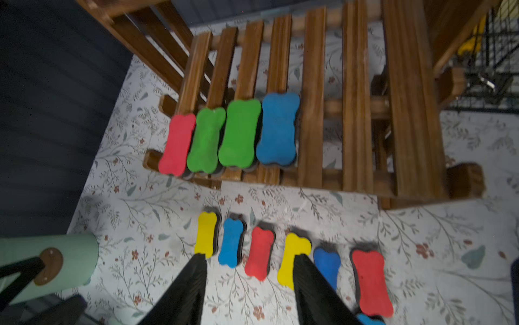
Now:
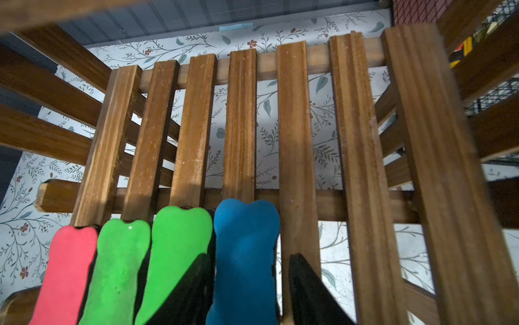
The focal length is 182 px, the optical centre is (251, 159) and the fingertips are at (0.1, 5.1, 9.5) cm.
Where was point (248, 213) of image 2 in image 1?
[282, 99]
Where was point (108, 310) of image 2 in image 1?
[204, 148]
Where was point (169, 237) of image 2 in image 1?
[236, 113]
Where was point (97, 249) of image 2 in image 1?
[196, 123]
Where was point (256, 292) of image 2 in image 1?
[284, 134]
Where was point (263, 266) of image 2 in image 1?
[289, 121]
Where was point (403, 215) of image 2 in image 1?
[380, 110]
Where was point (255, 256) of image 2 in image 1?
[284, 118]
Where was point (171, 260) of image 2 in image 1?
[237, 124]
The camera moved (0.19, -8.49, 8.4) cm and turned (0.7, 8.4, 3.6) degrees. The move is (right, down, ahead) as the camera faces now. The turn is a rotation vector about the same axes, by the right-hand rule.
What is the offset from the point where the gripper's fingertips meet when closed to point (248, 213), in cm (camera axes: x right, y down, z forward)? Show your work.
Same point in image 1: (282, 99)
Lens distortion: small, but non-square pixels can throw off triangulation
Depth by eye: about 10.5 cm
Right of the camera: about -0.2 cm
Down from the camera: about 2.9 cm
From the fingertips = (right, down, depth) - fingertips = (-0.2, 2.9, 10.5) - (0.1, 5.1, 9.5) = (-0.3, -2.2, 1.0) cm
If I closed now, would that point be between the fingertips? no
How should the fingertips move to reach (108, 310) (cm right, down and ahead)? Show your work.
Same point in image 1: (204, 148)
Lens distortion: small
With the camera's turn undone = (204, 148) rotated by (-0.7, -8.4, -3.6) degrees = (174, 154)
Disparity in y = 154 - 310 = -156 px
Pixels from centre = 154 - 159 = -5 px
Depth = (focal length * move down - pixels from centre * move ahead) / disparity = (182 * (-8.49) - (-5) * 8.4) / (-156) = (-1545.18 - (-42)) / (-156) = -1503.18 / (-156) = 9.6 cm
Right of the camera: about -7.5 cm
Down from the camera: about 7.4 cm
From the fingertips = (right, down, depth) - fingertips = (-7.5, 7.4, 9.6) - (0.1, 5.1, 9.5) = (-7.6, 2.3, 0.1) cm
If I closed now, would that point be between the fingertips? no
